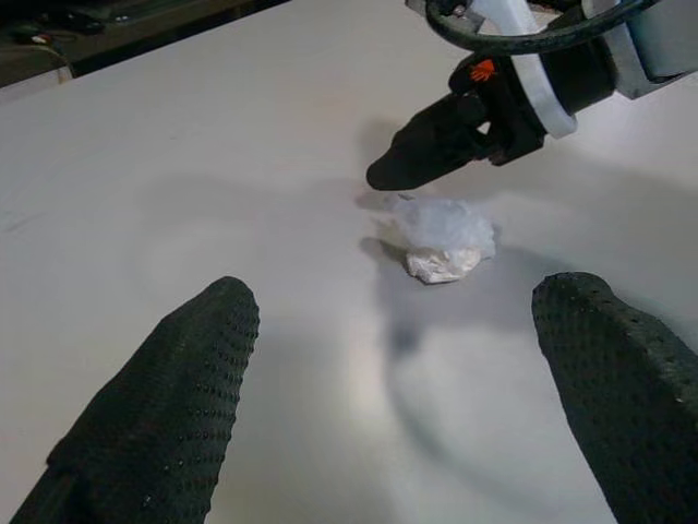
Seen from the camera, the spot at <393, 219> lies at a depth of 0.296 m.
Of the spot at <373, 325> and the wad near <441, 239>, the camera is closer to the spot at <373, 325>.
The range from the camera to the spot at <578, 330> is 0.082 m.
The segment joining the spot at <393, 219> and the wad near <441, 239> has a length of 0.035 m.
